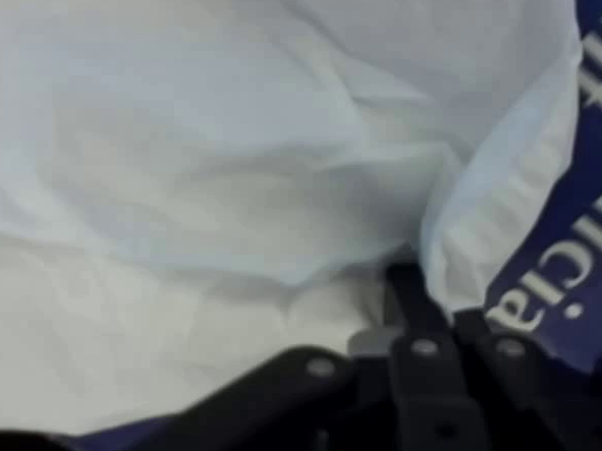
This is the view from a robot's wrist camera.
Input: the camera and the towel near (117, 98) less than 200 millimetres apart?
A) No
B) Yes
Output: B) Yes
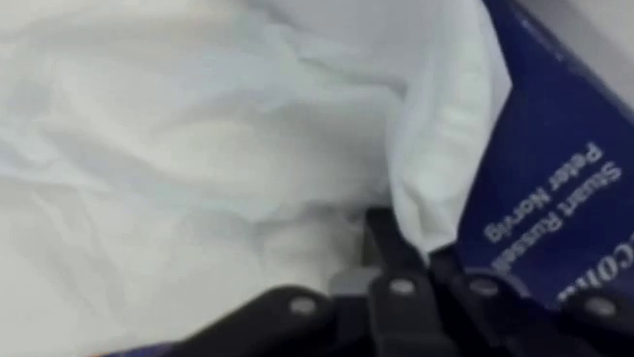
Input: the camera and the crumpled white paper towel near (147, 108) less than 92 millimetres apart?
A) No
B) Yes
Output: A) No
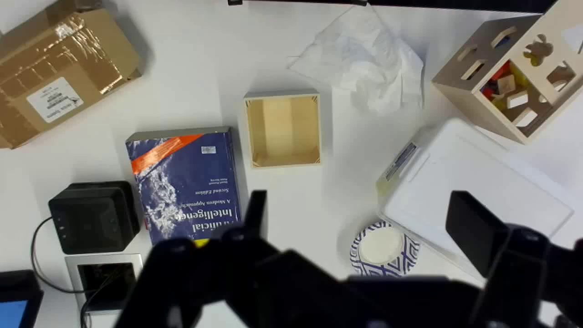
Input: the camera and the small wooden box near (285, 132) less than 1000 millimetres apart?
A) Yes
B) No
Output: A) Yes
